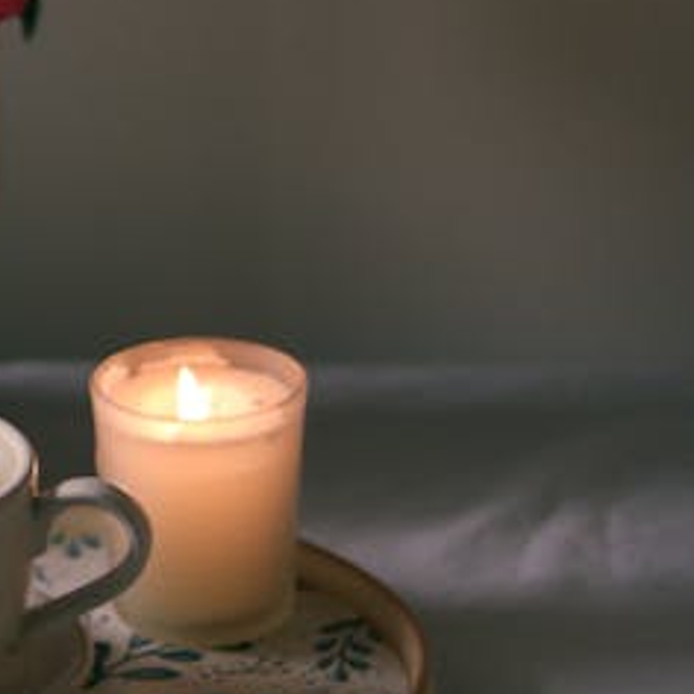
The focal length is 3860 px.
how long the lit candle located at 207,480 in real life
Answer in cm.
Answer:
Probably 9 centimetres.
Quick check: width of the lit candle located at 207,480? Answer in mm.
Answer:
Just about 59 millimetres.
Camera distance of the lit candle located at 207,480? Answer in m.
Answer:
I'd estimate 1.15 metres.
